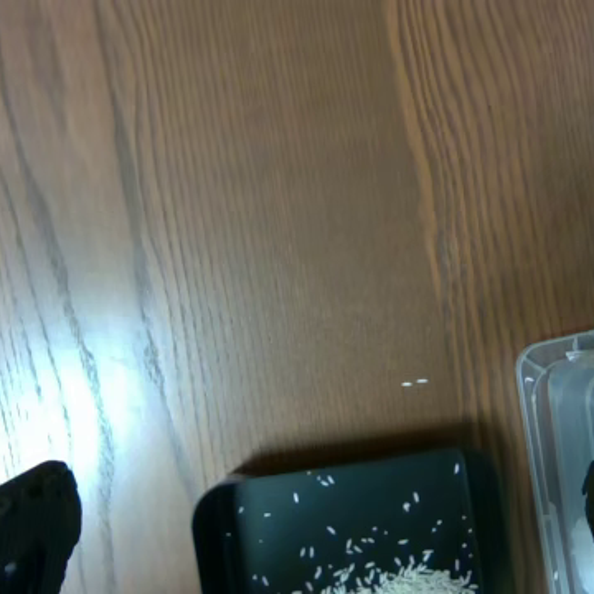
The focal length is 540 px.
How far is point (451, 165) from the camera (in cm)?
36.8
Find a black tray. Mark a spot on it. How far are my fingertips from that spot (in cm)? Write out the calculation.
Where the fingertips would meet: pixel (323, 488), depth: about 9.5 cm
Black tray: pixel (355, 495), depth: about 36.2 cm
Forward = object depth - fingertip depth = 36.2 - 9.5 = 26.7 cm
Right of the fingertips: about 1.9 cm
Down from the fingertips: about 10.0 cm
Total distance = sqrt(forward^2 + right^2 + down^2) = sqrt(26.7^2 + 1.9^2 + 10.0^2) = 28.6 cm
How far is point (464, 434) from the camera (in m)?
0.367
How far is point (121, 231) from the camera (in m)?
0.358
